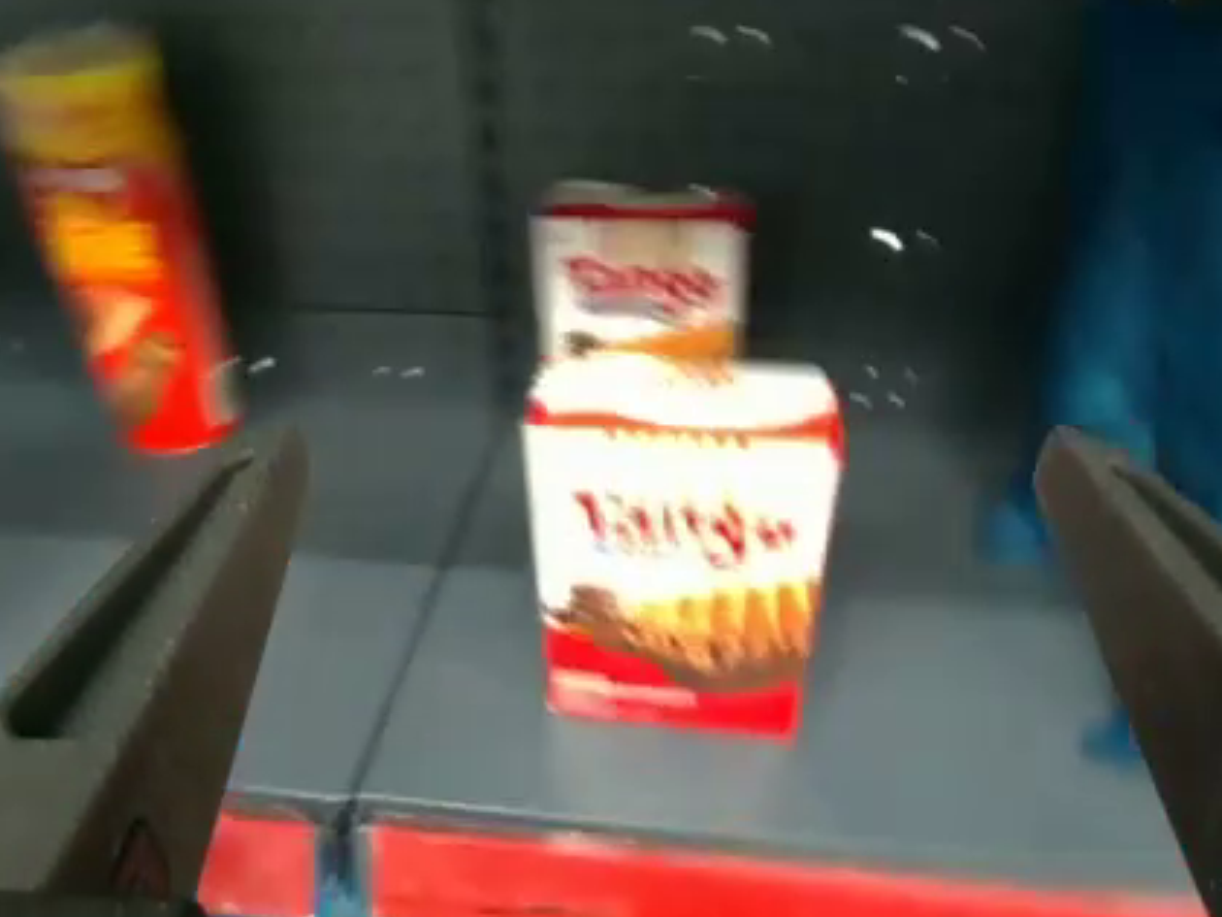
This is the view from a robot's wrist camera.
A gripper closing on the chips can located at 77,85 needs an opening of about 8 cm.
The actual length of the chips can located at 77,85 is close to 22 cm.
